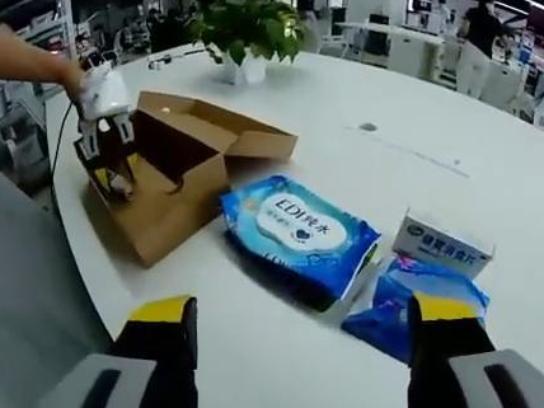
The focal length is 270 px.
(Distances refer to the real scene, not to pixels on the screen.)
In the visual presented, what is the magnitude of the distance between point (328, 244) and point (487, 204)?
318 mm

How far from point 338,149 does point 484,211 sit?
294 mm

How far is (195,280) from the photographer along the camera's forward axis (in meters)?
0.300

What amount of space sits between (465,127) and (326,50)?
8.193ft

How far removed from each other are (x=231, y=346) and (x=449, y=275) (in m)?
0.225

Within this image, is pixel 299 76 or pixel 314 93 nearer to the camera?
pixel 314 93

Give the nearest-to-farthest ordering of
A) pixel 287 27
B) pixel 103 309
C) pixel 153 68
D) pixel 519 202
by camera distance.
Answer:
pixel 103 309 < pixel 519 202 < pixel 287 27 < pixel 153 68

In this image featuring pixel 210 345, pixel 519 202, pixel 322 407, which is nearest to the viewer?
pixel 322 407

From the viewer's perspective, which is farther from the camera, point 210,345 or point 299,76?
point 299,76

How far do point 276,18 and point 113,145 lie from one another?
0.578 metres

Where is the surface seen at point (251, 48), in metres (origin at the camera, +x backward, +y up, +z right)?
(-0.649, 0.423, -0.067)

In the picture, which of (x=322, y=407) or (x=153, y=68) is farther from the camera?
(x=153, y=68)

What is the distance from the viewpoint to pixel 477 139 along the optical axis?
1.686 feet

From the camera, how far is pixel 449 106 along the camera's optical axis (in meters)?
0.666

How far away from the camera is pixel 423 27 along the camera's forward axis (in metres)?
3.744

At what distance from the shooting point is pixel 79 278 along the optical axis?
313mm

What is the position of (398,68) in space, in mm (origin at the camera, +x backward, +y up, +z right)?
(-2613, 1599, 1469)

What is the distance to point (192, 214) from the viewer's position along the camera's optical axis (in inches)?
13.05

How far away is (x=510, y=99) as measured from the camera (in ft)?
5.738

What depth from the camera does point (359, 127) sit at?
1.814 feet

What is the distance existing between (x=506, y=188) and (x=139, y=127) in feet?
2.466

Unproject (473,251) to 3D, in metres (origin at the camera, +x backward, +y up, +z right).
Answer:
(-0.227, -0.056, 0.214)

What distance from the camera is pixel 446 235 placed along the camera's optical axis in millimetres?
243
